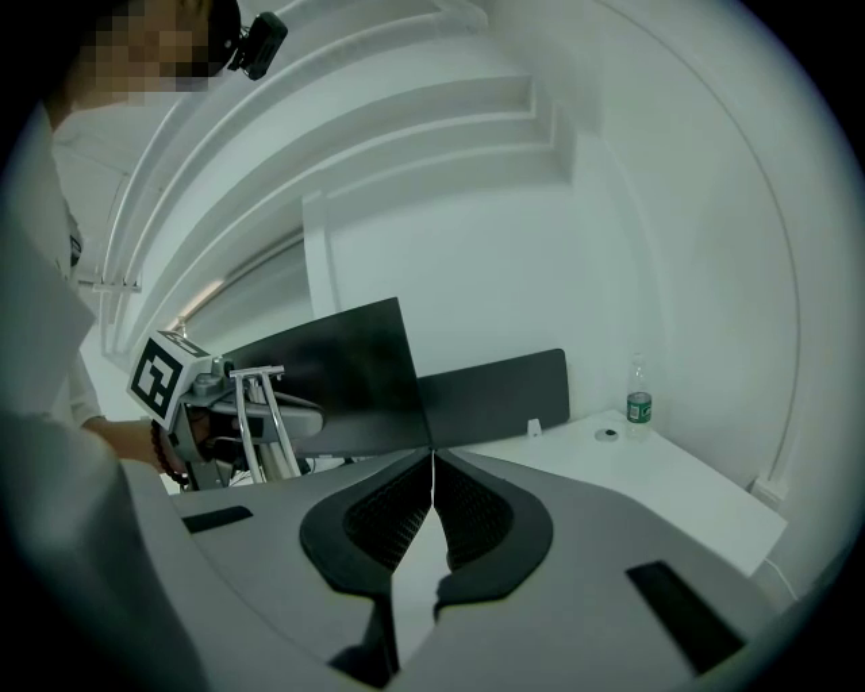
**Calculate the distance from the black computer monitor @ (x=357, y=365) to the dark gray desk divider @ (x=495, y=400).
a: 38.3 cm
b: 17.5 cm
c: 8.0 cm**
a: 38.3 cm

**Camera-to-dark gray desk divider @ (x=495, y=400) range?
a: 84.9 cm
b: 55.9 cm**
b: 55.9 cm

